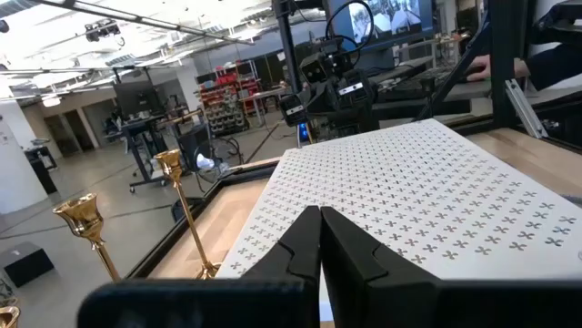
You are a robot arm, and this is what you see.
Q: From where the camera is, is the surface at 500,27 the more distant one compared to the surface at 134,120? Write 1 for yes and 0 for no.
A: 0
Q: Compared with the surface at 513,114, is the surface at 135,133 closer to the camera? Write 1 for yes and 0 for no.
A: 0
Q: Estimate the camera's range to the surface at 196,140. A rough figure will do.
A: approx. 3.5 m
Q: So how far away from us is the surface at 200,139 in this picture? A rough figure will do.
A: approx. 3.5 m
Q: In the actual world, the surface at 200,139 is how far from the surface at 513,114? A rough figure will do.
A: approx. 3.3 m
